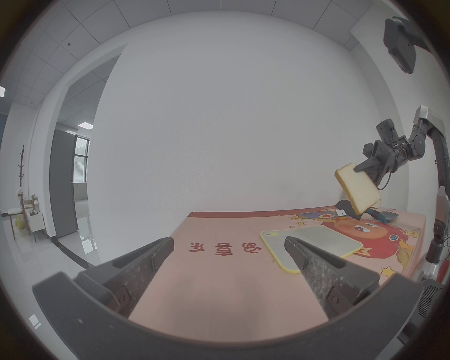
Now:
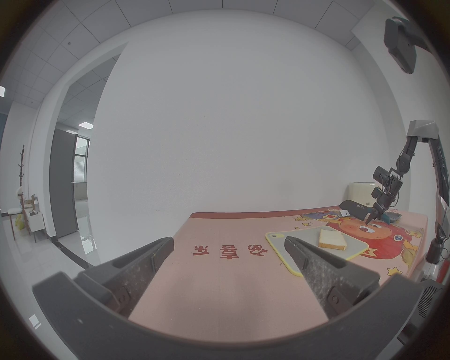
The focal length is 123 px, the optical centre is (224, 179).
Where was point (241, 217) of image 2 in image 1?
[238, 216]
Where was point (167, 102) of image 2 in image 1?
[166, 104]
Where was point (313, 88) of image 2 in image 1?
[310, 89]
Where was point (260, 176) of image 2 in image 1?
[257, 176]
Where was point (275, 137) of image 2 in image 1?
[271, 138]
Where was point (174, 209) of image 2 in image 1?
[173, 209]
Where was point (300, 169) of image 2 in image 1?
[296, 170]
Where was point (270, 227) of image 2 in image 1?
[266, 226]
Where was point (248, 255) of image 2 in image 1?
[242, 252]
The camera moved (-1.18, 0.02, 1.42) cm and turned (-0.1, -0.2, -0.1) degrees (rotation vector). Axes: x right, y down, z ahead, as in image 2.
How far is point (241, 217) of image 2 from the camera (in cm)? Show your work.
In image 1: (238, 216)
Lens distortion: small
Without the rotation = (238, 216) rotated by (0.1, 0.2, 0.1) degrees = (238, 216)
Parallax in x = 238 - 241 = -3 px, too small to triangulate
Depth ≈ 53.9 cm
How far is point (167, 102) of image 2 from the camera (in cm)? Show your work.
In image 1: (166, 104)
Lens distortion: too large to triangulate
Depth ≈ 59.7 cm
